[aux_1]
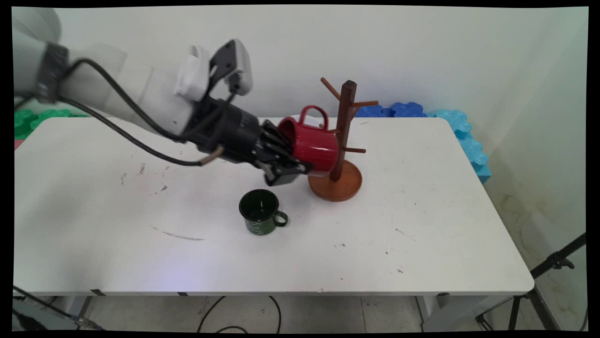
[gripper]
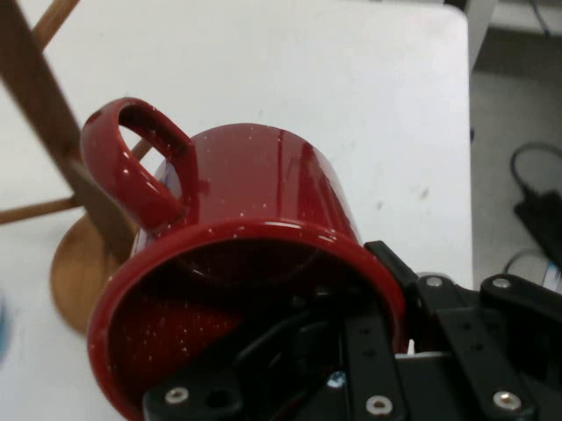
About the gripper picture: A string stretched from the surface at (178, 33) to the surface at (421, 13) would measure 29.7 centimeters.
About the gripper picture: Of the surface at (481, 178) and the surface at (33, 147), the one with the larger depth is the surface at (481, 178).
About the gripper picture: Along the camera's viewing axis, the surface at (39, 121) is 27.7 centimeters out.
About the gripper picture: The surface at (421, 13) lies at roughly 65.9 centimeters from the camera.
